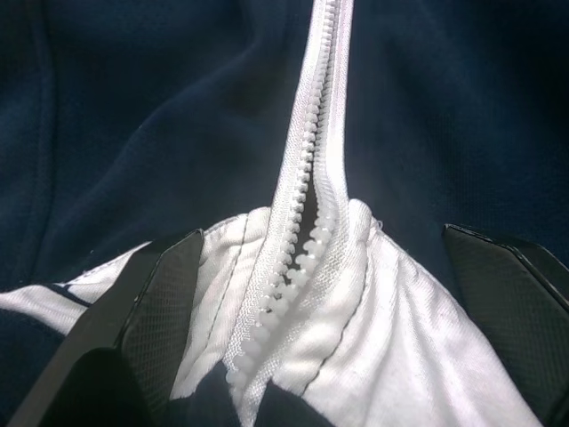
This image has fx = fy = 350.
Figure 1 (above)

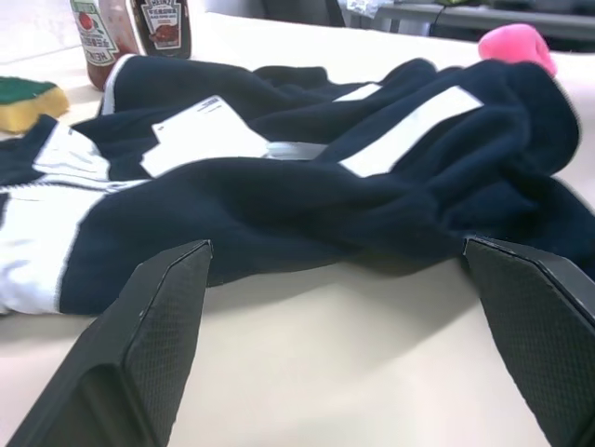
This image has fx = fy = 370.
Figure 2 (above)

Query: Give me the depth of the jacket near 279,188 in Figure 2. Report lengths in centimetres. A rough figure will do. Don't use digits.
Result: Twenty centimetres
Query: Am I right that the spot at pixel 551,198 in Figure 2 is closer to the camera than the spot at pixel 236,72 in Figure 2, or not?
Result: Yes
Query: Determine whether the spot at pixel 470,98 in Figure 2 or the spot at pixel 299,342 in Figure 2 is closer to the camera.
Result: The spot at pixel 299,342 in Figure 2
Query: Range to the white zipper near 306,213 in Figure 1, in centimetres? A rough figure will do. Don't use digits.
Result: Nine centimetres
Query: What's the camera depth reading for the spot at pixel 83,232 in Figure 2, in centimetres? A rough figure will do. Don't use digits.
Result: Eighteen centimetres
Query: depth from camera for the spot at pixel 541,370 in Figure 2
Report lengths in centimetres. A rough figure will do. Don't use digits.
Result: Seven centimetres
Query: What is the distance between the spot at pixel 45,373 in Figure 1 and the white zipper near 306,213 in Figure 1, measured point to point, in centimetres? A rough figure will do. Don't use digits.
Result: Six centimetres
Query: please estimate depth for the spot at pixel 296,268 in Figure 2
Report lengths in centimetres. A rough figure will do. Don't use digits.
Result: Twenty-one centimetres
